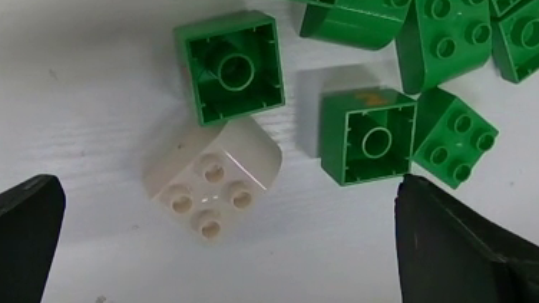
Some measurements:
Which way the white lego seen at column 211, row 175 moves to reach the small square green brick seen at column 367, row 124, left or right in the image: right.
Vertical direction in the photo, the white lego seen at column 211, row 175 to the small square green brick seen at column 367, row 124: up.
